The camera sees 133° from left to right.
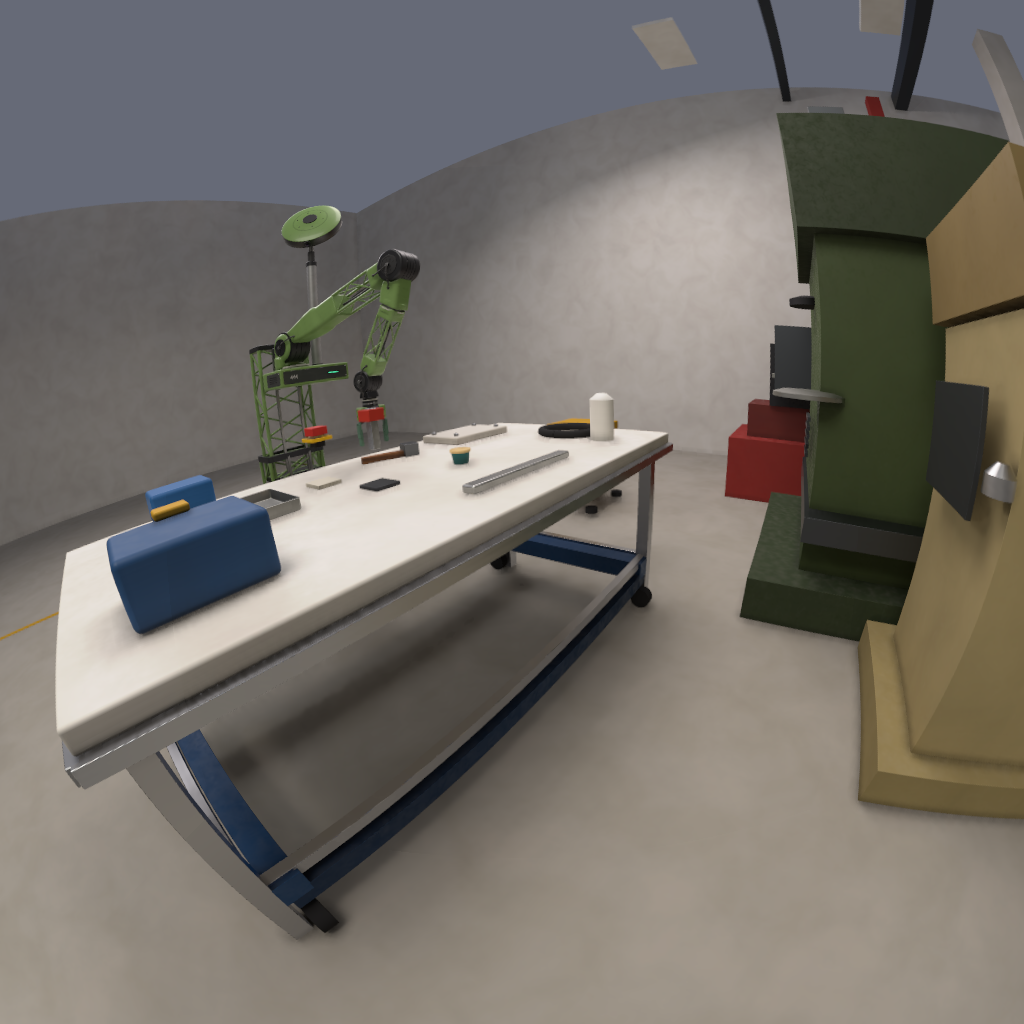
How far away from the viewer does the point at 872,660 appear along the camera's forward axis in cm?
123.1

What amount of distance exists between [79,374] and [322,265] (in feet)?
17.53

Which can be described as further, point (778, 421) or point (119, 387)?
point (119, 387)

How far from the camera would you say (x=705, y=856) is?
84.0 cm

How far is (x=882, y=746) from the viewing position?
2.837 feet

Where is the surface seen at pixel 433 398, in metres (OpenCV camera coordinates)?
(-1.502, -2.171, 8.150)

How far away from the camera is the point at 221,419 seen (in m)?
6.72

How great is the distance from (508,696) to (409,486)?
68.8 cm

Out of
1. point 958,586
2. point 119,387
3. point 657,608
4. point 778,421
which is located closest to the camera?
point 958,586

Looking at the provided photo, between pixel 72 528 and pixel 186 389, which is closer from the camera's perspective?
pixel 72 528

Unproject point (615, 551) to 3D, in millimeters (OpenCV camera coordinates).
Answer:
(521, 199, 2171)

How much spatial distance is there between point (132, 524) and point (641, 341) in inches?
277.55

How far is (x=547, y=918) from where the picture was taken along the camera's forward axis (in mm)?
737

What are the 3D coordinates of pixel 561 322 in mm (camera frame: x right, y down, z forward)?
(740, -2833, 6148)

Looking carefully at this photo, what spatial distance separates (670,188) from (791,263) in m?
1.89

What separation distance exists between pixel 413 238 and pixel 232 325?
382.0 centimetres

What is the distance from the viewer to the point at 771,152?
11.582ft

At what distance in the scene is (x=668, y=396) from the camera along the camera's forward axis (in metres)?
5.57

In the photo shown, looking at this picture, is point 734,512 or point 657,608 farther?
point 734,512

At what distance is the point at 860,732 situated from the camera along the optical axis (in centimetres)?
108.7

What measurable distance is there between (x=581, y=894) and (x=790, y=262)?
6045 mm

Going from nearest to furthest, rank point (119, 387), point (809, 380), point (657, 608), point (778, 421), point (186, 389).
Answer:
point (657, 608)
point (809, 380)
point (778, 421)
point (119, 387)
point (186, 389)

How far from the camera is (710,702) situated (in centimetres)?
141.7
